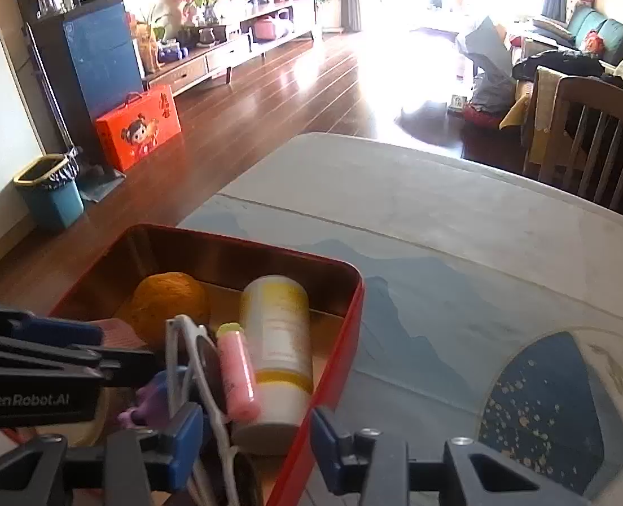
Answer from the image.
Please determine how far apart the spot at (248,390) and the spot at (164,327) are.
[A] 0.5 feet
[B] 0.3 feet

[B] 0.3 feet

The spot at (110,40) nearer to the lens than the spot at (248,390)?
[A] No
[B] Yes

[A] No

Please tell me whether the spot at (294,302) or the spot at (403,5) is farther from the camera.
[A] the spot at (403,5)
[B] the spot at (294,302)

[A] the spot at (403,5)

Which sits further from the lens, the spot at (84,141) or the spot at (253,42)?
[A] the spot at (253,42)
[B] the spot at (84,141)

[A] the spot at (253,42)

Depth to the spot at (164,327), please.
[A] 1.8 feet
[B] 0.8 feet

[B] 0.8 feet

